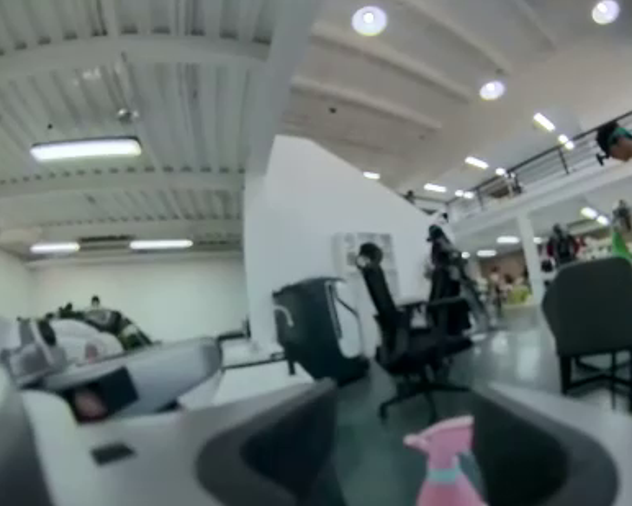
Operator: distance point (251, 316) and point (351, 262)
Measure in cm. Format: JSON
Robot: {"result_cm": 170.2}
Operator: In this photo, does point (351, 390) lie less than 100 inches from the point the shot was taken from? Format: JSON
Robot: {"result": true}
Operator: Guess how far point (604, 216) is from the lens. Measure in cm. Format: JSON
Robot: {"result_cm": 326.4}
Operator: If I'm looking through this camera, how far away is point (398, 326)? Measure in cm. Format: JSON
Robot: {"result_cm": 133.1}
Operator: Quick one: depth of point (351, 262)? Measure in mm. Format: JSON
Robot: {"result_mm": 3738}
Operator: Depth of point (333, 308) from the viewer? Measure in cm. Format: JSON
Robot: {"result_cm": 234.2}
